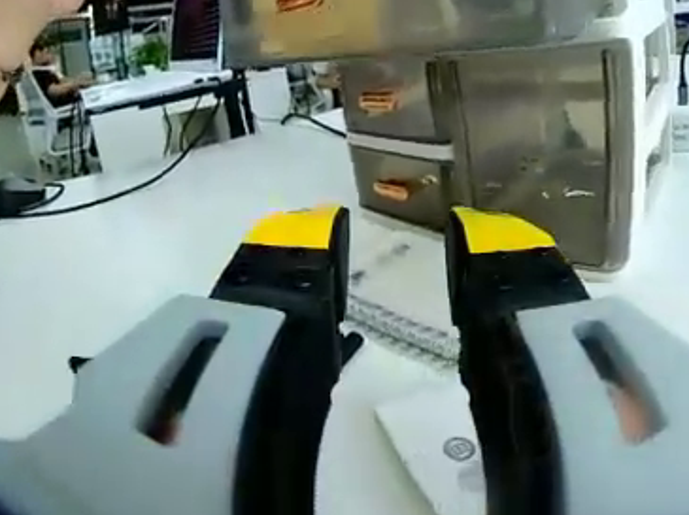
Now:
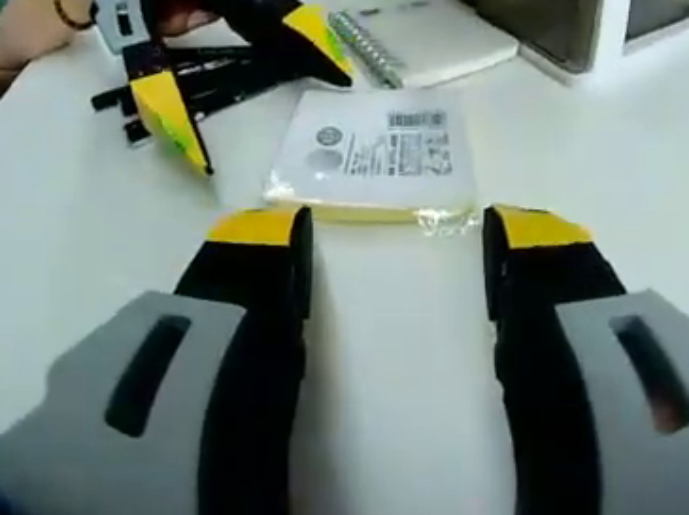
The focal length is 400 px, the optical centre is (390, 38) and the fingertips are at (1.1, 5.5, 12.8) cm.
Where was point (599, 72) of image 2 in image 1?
[632, 258]
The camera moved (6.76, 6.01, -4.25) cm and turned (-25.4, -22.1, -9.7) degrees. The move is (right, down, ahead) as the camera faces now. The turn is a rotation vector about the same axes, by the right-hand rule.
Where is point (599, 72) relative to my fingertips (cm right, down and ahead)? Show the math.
Same point in image 1: (632, 258)
Lens distortion: too large to triangulate
Depth by eye ≈ 19.4 cm
Right of the camera ≈ 11.3 cm
Down from the camera ≈ 1.9 cm
Offset = (right, down, depth) - fingertips = (11.3, 1.9, 19.4) - (1.1, 5.5, 12.8) = (10.2, -3.6, 6.6) cm
Between the fingers? no
